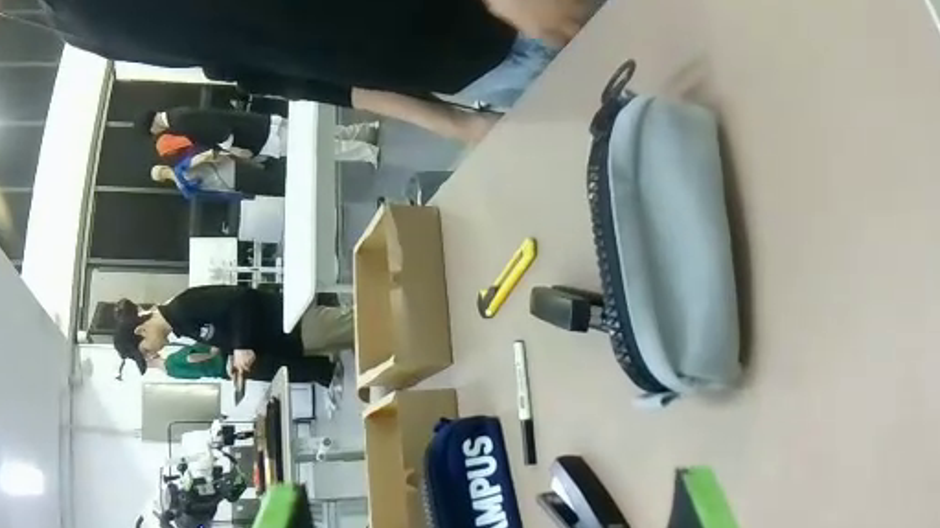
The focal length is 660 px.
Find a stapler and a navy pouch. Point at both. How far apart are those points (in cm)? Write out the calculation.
Stapler: pixel (587, 510), depth ≈ 55.2 cm
Navy pouch: pixel (481, 506), depth ≈ 72.5 cm
Gap across the image ≈ 9.8 cm
Depth gap = 72.5 - 55.2 = 17.3 cm
Straight-line distance = √(gap across the image² + depth gap²) = √(9.8² + 17.3²) = 19.9 cm
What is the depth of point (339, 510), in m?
2.504
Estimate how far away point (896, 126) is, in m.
0.311
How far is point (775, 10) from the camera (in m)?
0.390
